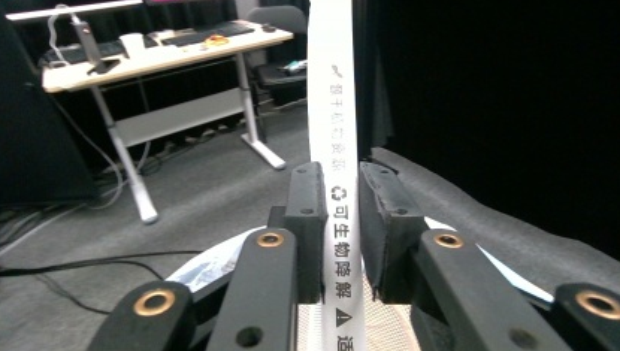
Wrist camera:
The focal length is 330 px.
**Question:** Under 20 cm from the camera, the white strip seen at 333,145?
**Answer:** yep

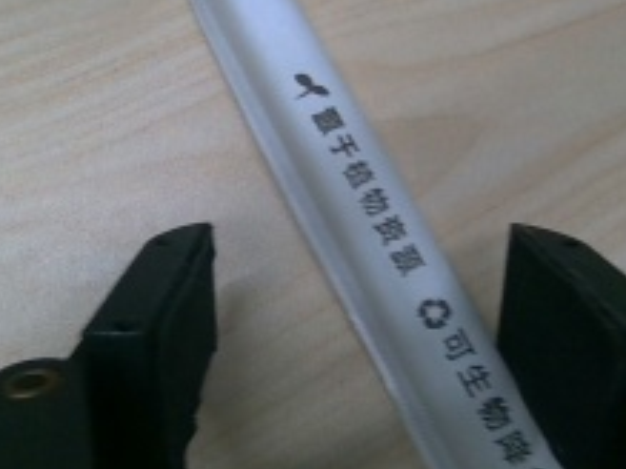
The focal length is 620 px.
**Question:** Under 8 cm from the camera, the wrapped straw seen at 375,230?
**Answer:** nope

